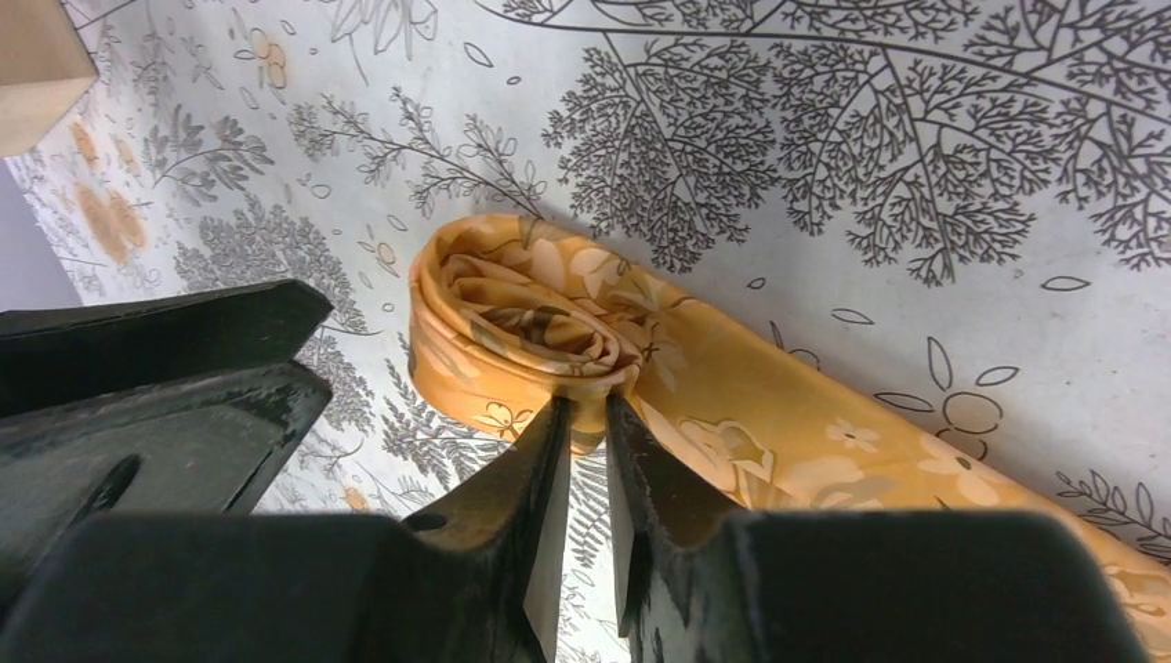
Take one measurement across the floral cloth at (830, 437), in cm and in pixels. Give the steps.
Real size ≈ 14.2 cm
Opposite edges: (410, 289), (1112, 537)
Size in pixels = √((1112 − 410)² + (537 − 289)²) = 745 px
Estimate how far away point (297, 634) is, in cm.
3.0
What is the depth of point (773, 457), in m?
0.126
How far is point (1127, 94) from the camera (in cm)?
8.0
